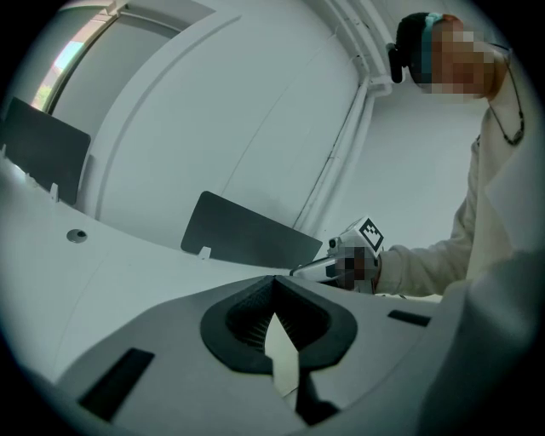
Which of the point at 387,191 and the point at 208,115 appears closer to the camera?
the point at 208,115

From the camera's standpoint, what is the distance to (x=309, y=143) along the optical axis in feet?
2.363

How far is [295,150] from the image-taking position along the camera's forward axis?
2.233ft

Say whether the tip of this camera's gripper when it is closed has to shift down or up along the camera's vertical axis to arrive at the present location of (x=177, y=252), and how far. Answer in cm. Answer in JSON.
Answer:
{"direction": "down", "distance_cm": 8.8}

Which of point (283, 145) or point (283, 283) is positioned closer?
point (283, 283)

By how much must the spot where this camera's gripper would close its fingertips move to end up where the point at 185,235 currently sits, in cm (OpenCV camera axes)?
(-31.4, 1.9, 28.4)

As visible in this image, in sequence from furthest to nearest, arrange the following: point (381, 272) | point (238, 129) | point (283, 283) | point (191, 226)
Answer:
point (238, 129)
point (191, 226)
point (381, 272)
point (283, 283)

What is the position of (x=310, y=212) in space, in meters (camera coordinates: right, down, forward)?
(0.233, -0.014, 0.788)

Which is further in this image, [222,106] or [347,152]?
[347,152]

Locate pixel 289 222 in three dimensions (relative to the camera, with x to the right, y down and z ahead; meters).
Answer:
(0.108, 0.051, 0.822)

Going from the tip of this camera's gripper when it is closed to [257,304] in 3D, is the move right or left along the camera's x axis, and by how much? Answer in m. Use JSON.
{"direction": "left", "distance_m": 0.018}

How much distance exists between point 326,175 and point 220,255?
0.767 metres

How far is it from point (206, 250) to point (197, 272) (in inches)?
3.68

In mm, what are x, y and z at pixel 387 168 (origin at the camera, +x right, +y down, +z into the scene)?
(1001, -407, 866)

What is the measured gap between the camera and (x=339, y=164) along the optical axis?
803mm

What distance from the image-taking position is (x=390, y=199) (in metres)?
0.797

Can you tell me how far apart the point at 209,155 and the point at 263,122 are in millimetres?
300

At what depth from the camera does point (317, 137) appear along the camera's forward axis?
738 millimetres

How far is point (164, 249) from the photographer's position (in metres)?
0.376

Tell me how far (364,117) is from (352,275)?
59.76 inches

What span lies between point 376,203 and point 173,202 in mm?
1283

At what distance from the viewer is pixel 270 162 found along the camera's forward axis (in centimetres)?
61.9

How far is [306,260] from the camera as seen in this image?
0.832 m

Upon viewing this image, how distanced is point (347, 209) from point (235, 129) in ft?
3.153

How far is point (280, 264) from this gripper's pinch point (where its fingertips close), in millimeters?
640

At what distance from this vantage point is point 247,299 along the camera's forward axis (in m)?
0.065

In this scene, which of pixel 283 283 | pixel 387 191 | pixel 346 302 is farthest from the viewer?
pixel 387 191
